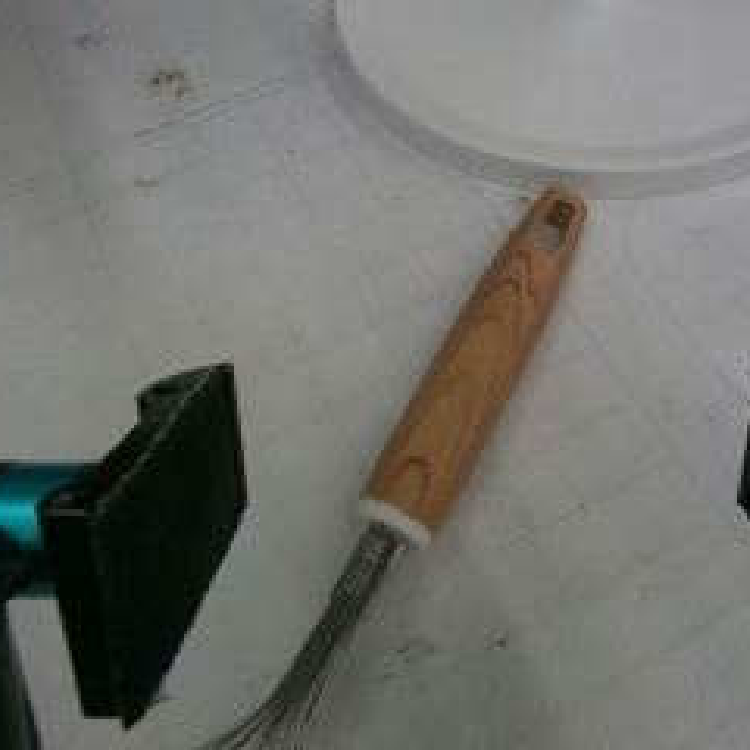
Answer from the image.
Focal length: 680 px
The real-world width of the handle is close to 22mm.
